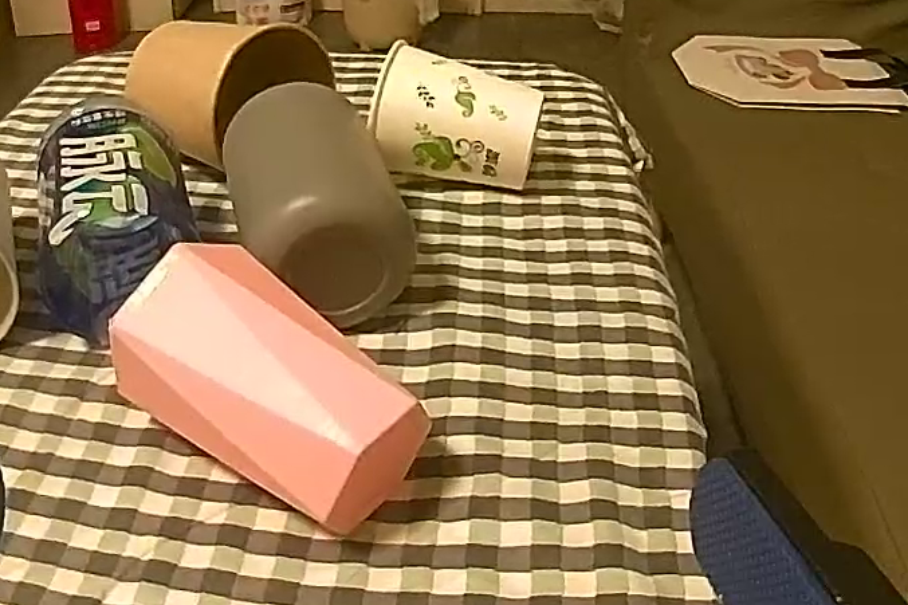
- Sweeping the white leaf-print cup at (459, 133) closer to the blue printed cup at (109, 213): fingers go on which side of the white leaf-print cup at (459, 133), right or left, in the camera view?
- right
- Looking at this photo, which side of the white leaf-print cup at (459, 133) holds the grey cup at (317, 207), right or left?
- left
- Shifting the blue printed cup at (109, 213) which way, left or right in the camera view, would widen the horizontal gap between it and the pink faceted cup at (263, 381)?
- left
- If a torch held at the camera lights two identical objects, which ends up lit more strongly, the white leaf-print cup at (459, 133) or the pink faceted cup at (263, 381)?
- the pink faceted cup
